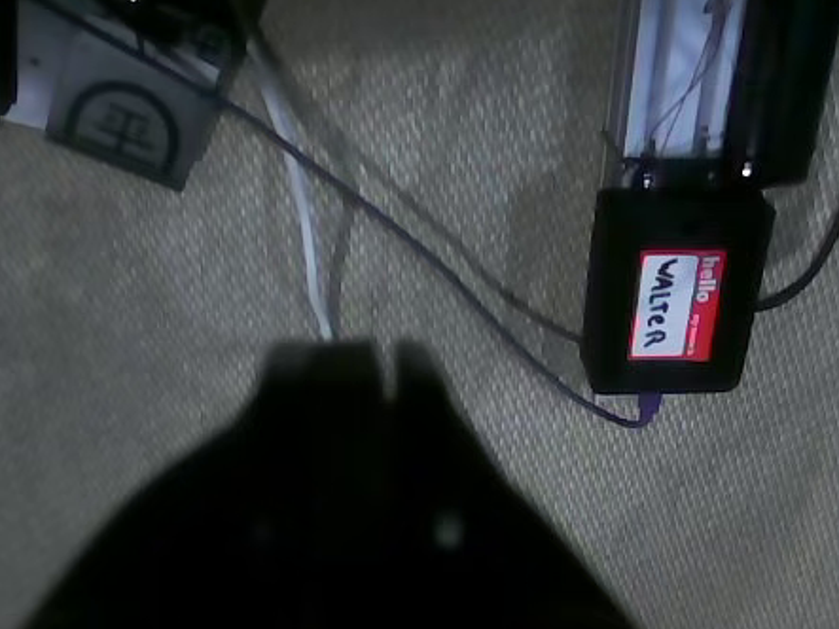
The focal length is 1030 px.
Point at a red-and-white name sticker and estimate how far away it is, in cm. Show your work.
Location: (675, 300)
Edges: (670, 360), (684, 249)
Span in the image = sqrt((684 - 670)^2 + (360 - 249)^2) = 112 px
Real span ≈ 6.9 cm
Depth = focal length * real span / span in the image = 1030 * 6.9 / 112 = 63.5 cm
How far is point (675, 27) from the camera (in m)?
0.560
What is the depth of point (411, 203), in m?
0.662
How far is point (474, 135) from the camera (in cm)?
63.5
